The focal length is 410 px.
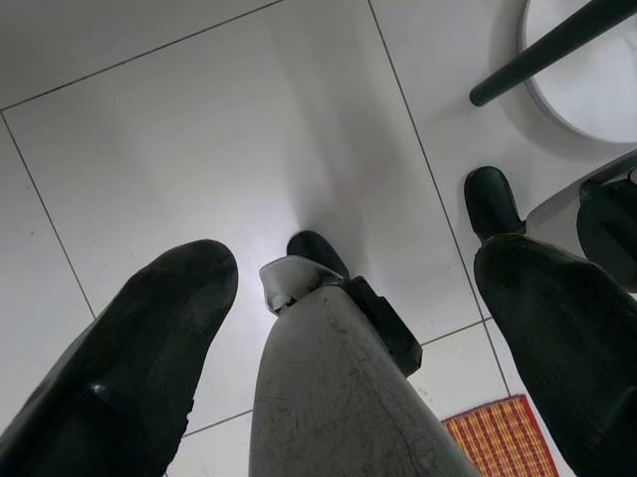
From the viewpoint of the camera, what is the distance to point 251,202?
0.591 m

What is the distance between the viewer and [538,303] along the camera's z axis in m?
0.076

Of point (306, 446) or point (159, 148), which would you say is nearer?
point (306, 446)

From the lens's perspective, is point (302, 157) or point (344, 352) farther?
point (302, 157)

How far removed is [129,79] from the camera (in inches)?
22.48

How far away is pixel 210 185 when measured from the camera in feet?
1.925

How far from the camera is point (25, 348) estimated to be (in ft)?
1.952

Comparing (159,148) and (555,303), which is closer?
(555,303)

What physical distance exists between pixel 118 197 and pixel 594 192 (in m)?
0.575

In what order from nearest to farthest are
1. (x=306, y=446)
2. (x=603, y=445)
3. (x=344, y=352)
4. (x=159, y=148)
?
1. (x=603, y=445)
2. (x=306, y=446)
3. (x=344, y=352)
4. (x=159, y=148)

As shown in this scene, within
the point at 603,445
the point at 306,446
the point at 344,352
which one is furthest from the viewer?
the point at 344,352

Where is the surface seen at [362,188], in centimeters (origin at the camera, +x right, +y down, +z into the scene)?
(5.5, -7.3, 60.2)

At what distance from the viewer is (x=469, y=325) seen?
629mm

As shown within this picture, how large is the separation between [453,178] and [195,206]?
38.2 centimetres

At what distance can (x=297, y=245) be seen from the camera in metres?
0.598

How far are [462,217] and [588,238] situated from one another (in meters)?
0.306

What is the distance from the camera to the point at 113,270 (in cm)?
59.2

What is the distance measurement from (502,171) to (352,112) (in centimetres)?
24.1

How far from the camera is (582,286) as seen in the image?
0.068 meters

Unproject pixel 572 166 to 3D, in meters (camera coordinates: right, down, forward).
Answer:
(0.368, -0.107, 0.605)

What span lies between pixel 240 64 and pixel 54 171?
31.0cm

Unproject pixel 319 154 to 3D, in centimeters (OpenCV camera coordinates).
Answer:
(-0.8, -12.1, 59.3)

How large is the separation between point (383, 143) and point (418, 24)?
0.590 ft
